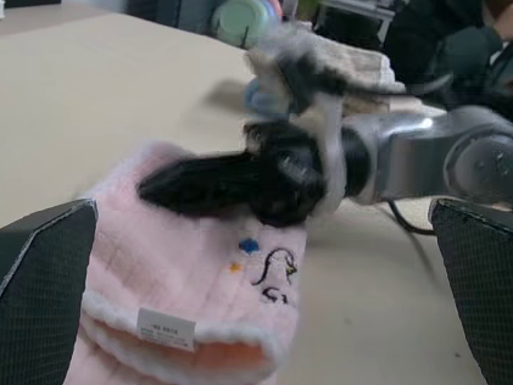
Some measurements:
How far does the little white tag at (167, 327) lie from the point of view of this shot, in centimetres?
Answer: roughly 19.6 centimetres
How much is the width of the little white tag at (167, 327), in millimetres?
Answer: roughly 12 millimetres
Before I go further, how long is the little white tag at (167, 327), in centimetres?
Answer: roughly 2.4 centimetres
